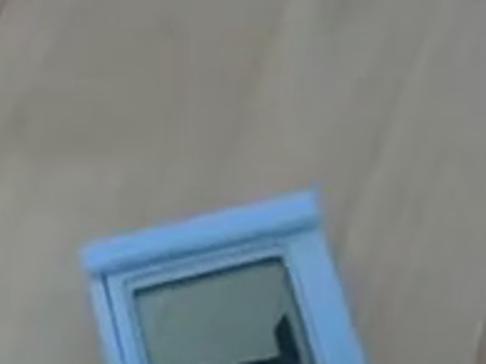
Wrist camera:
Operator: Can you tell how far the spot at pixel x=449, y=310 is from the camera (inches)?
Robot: 5.1 in
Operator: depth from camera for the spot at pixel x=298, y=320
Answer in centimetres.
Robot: 11.2 cm
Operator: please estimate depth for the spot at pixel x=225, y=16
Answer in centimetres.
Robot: 14.9 cm
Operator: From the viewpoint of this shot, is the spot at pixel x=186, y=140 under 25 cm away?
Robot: yes
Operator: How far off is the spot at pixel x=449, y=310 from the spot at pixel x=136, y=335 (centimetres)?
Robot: 5.1 cm
